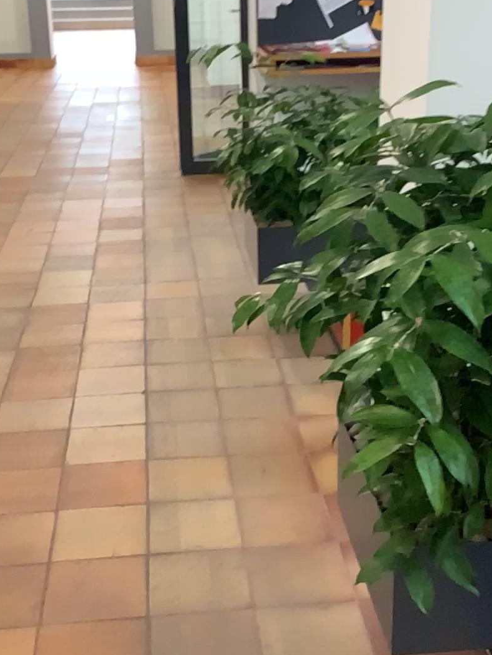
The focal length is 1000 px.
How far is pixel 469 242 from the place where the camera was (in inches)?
55.7

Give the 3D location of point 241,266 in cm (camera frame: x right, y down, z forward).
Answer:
(-2, -27, 434)

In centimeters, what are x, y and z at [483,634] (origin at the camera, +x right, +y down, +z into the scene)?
(41, 53, 177)

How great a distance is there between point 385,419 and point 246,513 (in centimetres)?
139

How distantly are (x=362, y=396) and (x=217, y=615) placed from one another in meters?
1.07

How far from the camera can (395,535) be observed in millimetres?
1670

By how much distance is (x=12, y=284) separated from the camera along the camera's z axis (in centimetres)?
461

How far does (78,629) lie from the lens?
7.66ft

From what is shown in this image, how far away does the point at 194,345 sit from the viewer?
3.89m

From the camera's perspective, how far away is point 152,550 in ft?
8.64

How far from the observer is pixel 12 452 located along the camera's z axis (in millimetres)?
3125

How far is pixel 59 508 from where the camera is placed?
282 cm

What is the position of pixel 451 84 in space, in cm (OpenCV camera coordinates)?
(47, -56, 228)

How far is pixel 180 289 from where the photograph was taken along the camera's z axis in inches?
176
